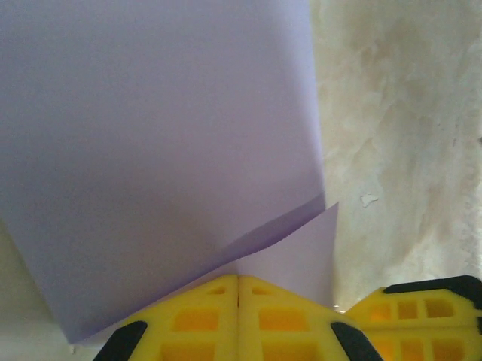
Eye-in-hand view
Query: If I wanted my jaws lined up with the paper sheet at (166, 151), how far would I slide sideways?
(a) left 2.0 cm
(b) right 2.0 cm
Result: a
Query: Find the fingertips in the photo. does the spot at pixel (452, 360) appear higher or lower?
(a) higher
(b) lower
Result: b
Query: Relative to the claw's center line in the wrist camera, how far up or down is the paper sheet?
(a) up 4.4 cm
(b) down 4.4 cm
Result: a
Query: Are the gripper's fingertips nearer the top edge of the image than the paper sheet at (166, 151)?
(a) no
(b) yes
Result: a
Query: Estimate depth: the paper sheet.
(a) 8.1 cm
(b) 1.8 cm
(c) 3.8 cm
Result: a
